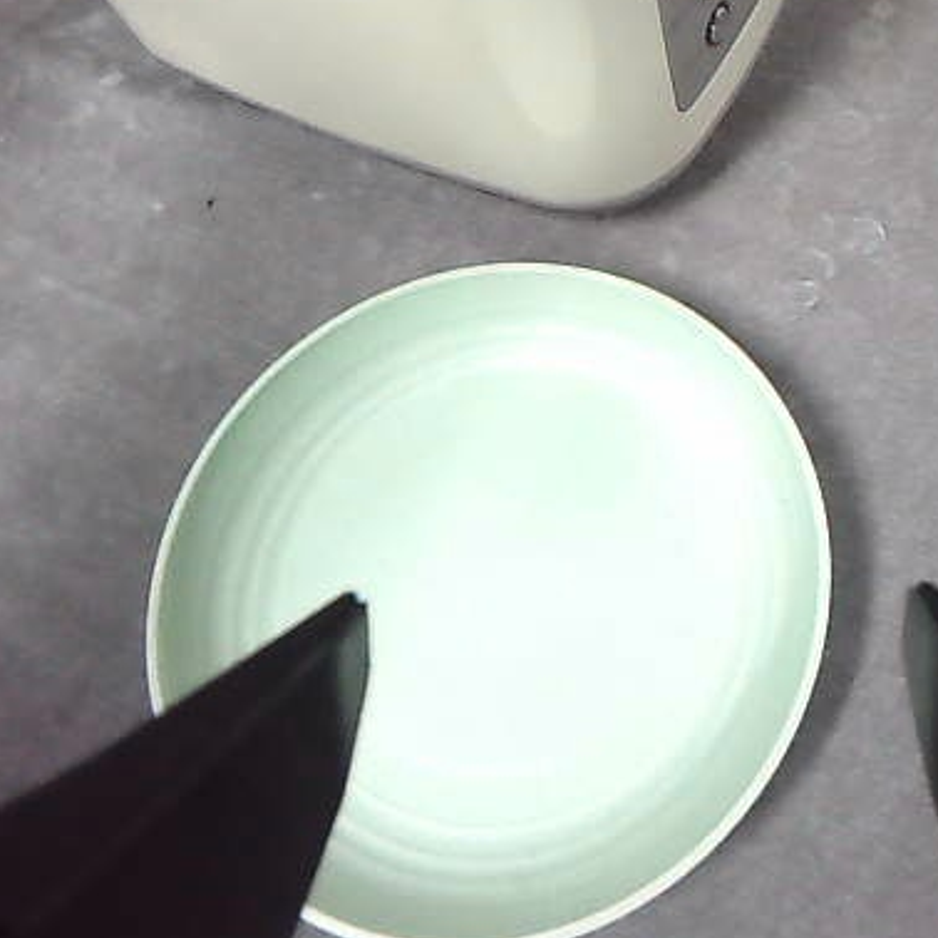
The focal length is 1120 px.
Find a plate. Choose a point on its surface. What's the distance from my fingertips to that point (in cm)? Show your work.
Where the fingertips would meet: pixel (644, 624), depth: about 12.3 cm
Plate: pixel (490, 599), depth: about 34.2 cm
Ahead = object depth - fingertip depth = 34.2 - 12.3 = 21.9 cm
Right of the fingertips: about -4.5 cm
Down from the fingertips: about 4.5 cm
Total distance = sqrt(ahead^2 + right^2 + down^2) = sqrt(21.9^2 + (-4.5)^2 + 4.5^2) = 22.8 cm
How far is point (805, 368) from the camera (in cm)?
36.6
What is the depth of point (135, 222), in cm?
43.2
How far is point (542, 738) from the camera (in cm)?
32.2
